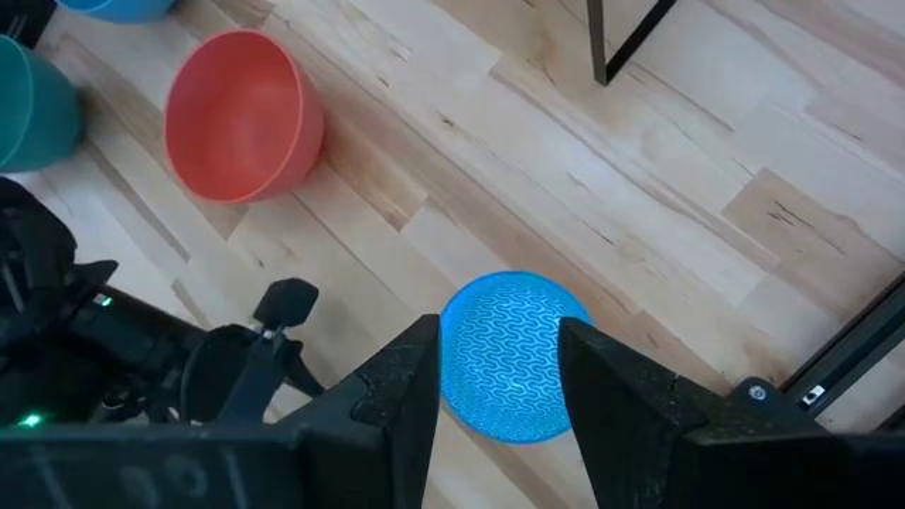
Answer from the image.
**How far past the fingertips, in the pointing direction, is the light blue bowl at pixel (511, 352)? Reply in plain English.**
Counting only the direction the gripper points, the light blue bowl at pixel (511, 352) is ahead of the jaw tips by 7.5 in.

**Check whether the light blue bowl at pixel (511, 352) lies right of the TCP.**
yes

